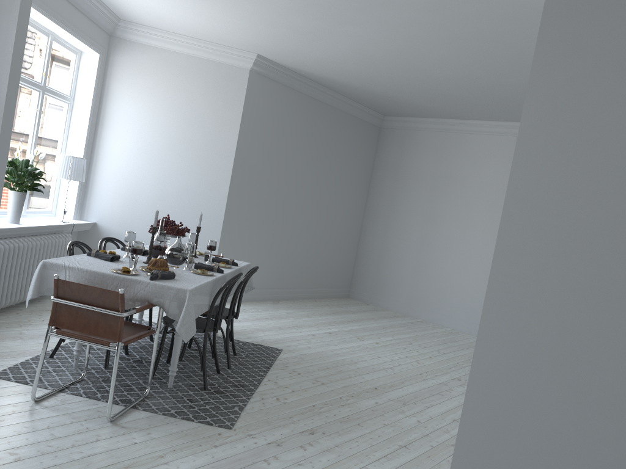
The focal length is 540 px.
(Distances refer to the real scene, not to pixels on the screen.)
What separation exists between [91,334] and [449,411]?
302 cm

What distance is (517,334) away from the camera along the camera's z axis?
1777 mm

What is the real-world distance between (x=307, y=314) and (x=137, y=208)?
2740mm

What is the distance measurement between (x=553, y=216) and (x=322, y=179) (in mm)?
7122

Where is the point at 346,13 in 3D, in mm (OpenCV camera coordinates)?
(309, -2054, 5026)

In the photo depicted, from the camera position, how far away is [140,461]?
9.61 feet

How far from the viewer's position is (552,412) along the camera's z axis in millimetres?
1695

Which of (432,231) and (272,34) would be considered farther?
(432,231)

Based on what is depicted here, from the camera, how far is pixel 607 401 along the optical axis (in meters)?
1.61

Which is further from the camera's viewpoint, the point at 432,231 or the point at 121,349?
the point at 432,231

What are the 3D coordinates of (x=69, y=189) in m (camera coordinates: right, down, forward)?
(-2.98, -0.56, 6.64)

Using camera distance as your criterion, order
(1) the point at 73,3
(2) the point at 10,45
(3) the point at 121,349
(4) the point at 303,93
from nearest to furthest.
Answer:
(2) the point at 10,45 → (3) the point at 121,349 → (1) the point at 73,3 → (4) the point at 303,93

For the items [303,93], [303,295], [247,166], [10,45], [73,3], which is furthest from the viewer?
[303,295]

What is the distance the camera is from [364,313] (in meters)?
8.65

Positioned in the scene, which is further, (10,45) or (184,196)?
(184,196)

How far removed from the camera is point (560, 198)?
5.66ft

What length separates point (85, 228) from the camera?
22.1 feet

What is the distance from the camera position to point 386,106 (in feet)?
29.0

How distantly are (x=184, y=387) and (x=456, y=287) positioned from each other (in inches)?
224

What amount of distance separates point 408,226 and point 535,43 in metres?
4.75

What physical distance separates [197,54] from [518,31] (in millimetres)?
3992

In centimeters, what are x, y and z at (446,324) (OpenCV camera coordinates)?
(217, 146, 879)

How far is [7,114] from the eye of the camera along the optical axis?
170 inches
